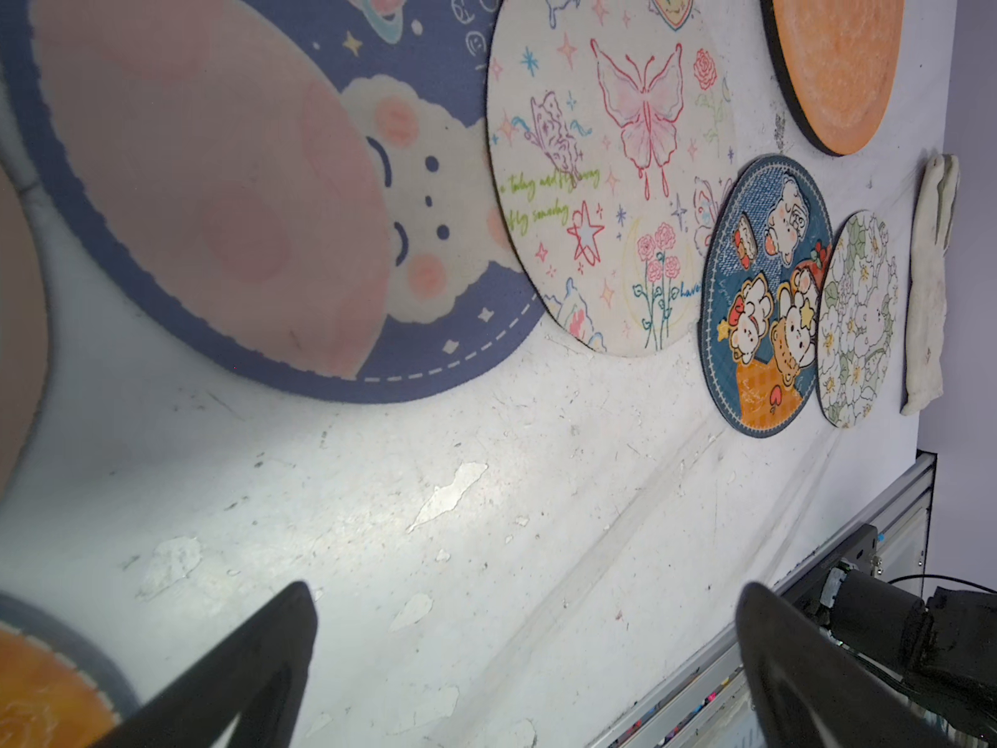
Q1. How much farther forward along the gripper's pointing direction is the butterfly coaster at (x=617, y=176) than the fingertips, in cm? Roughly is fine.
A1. approximately 16 cm

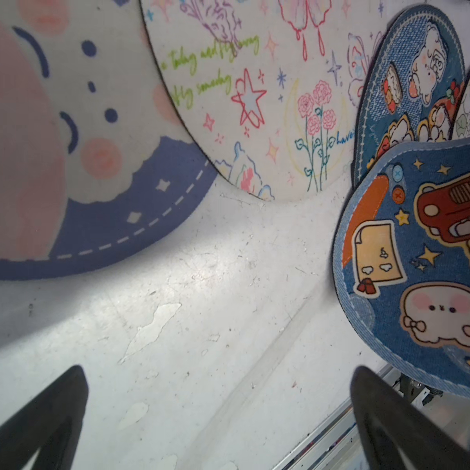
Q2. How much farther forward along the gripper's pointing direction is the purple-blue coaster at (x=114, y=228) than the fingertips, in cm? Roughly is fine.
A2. approximately 4 cm

